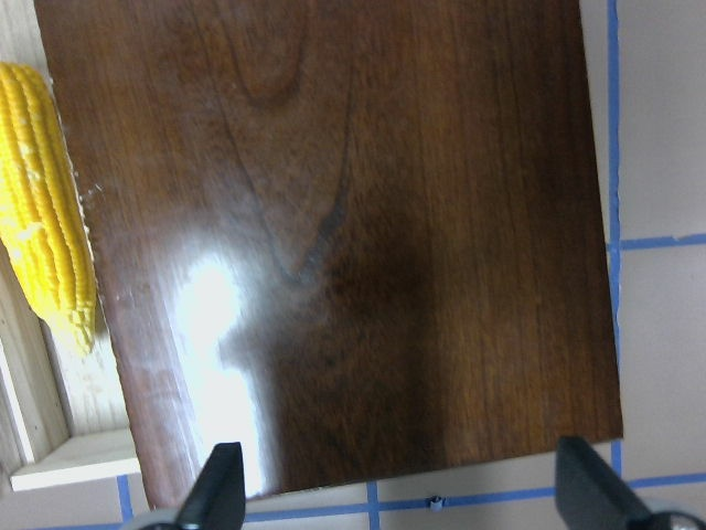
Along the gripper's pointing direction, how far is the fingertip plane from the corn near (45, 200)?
Still 0.149 metres.
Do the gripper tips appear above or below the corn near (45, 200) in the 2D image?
In the 2D image, the gripper tips are below the corn near (45, 200).
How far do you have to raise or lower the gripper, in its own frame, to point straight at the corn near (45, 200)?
It's 0.080 metres up.
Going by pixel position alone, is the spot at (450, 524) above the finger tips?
No.
